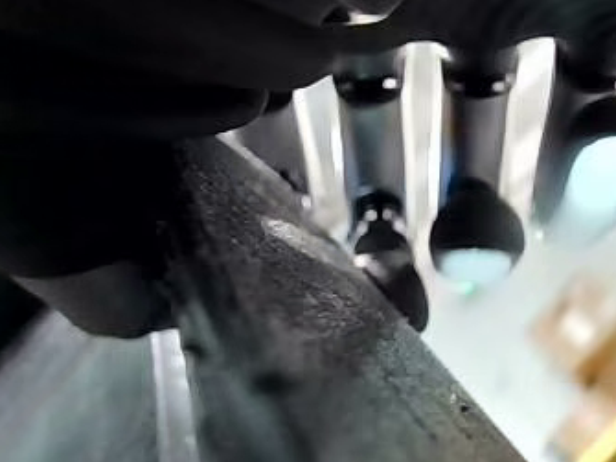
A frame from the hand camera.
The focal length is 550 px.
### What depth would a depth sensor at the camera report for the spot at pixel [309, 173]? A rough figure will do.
138 millimetres

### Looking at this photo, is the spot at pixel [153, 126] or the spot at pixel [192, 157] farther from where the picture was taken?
the spot at pixel [192, 157]

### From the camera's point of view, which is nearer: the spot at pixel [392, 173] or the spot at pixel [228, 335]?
the spot at pixel [228, 335]

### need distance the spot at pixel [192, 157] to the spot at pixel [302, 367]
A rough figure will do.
38 millimetres

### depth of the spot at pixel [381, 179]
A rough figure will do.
144 millimetres

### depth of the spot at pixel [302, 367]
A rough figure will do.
70 millimetres

